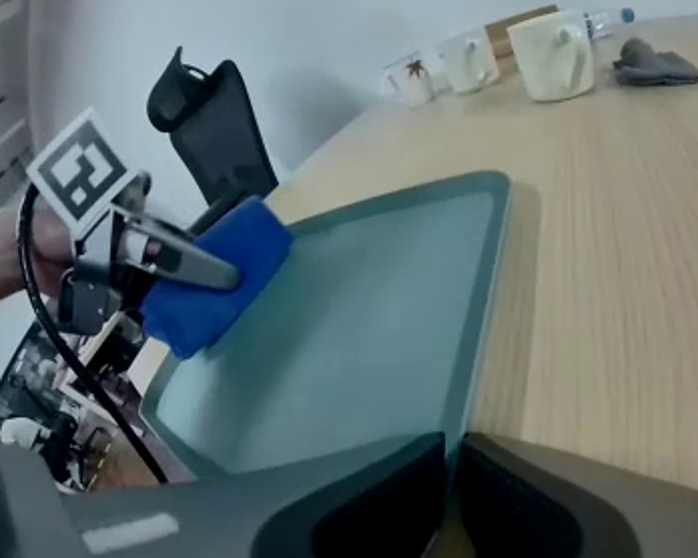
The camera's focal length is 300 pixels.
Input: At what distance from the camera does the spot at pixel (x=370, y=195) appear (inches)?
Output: 12.8 in
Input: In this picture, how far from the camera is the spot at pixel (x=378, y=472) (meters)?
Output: 0.075 m
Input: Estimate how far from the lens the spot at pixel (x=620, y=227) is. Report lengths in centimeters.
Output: 10.9 cm
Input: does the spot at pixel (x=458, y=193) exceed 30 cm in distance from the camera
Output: no
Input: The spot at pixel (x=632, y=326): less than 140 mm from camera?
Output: yes
